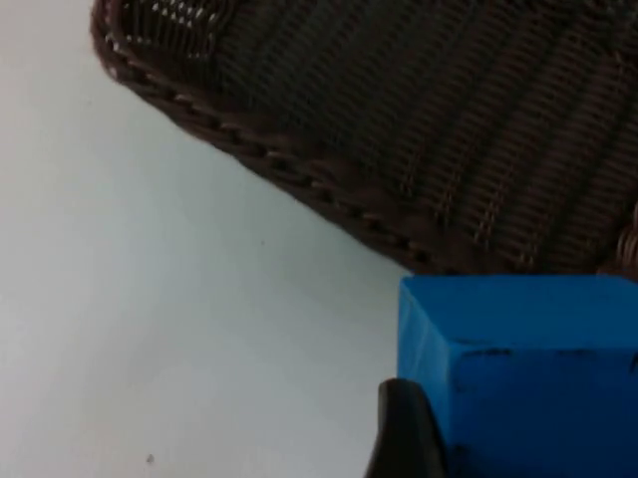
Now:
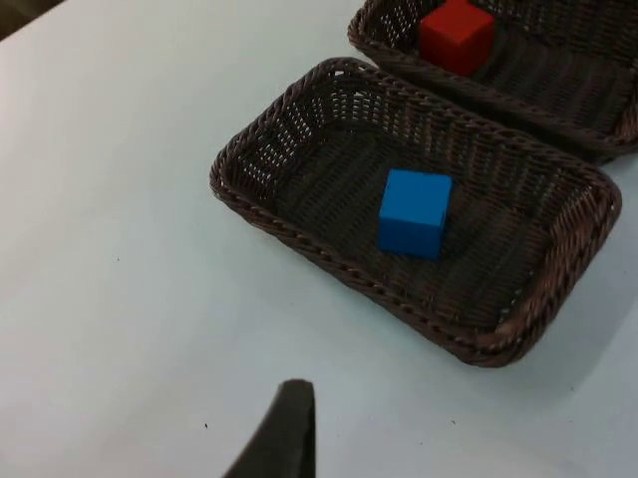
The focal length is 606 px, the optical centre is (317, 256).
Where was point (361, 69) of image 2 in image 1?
out of view
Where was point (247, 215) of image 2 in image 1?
[172, 111]
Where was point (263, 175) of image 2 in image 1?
[190, 12]
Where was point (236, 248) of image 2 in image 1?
[160, 145]
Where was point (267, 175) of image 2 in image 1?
[197, 11]
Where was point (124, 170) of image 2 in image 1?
out of view
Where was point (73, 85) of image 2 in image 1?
out of view
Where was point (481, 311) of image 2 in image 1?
[567, 243]
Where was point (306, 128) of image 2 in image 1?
out of view
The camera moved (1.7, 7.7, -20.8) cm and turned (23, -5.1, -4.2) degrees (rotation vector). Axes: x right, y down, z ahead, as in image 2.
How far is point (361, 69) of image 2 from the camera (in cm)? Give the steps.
In image 1: out of view, so can't triangulate
Depth by eye ≈ 56.0 cm
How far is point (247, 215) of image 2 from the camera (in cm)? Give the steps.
In image 1: (172, 111)
Lens distortion: small
Corrected for the turn = (172, 111) rotated by (-23, 5.1, 4.2) degrees = (232, 350)
Parallax in y = 350 − 215 = 135 px
Pixels from centre = 350 − 256 = 94 px
Depth = (focal length × move down − pixels from centre × move ahead) / parallax = (606 × 7.7 − 94 × (-20.8)) / 135 = (4666.2 − (-1955.2)) / 135 = 6621.4 / 135 = 49.0 cm
